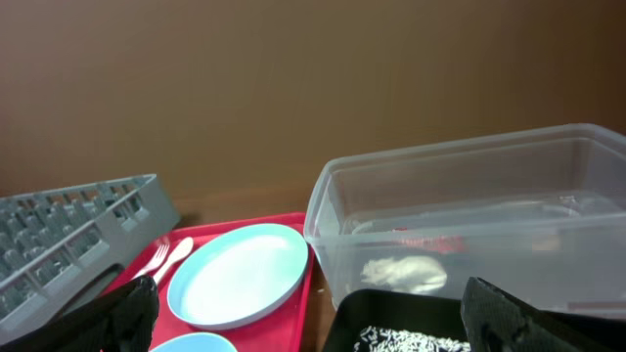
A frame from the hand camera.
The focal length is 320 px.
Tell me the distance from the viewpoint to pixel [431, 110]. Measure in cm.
Approximately 55.8 centimetres.
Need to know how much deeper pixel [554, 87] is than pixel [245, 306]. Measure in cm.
14.6 centimetres, approximately.
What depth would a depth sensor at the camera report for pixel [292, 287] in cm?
The depth is 35.2 centimetres.
